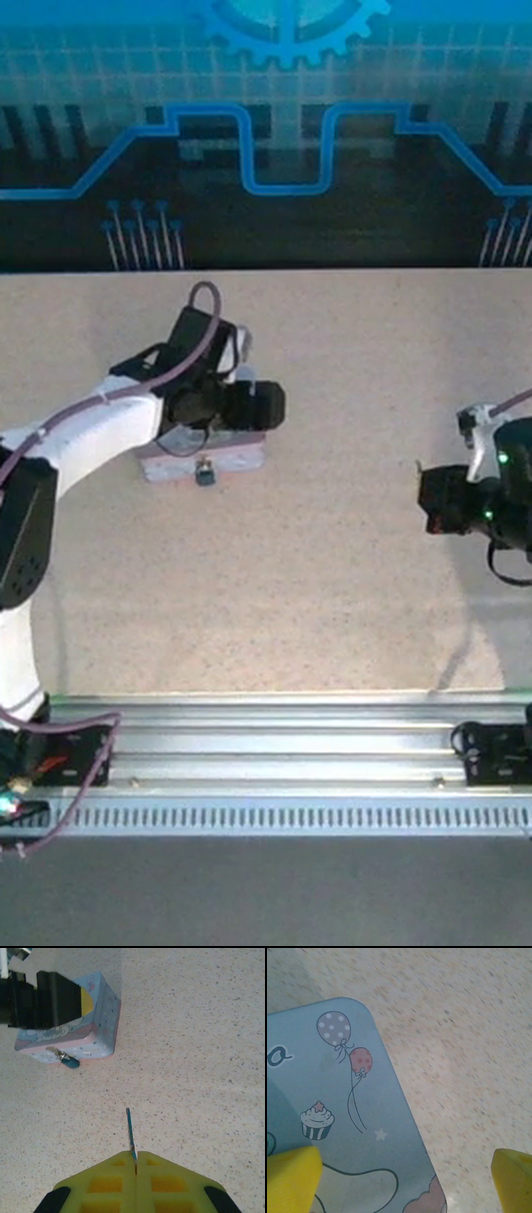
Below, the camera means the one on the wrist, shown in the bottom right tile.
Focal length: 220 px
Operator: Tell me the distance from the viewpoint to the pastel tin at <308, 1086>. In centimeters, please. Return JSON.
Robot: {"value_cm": 9.5}
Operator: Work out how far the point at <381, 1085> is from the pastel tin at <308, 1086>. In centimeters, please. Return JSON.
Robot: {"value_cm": 3.3}
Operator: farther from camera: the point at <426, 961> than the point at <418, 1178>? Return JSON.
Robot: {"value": true}
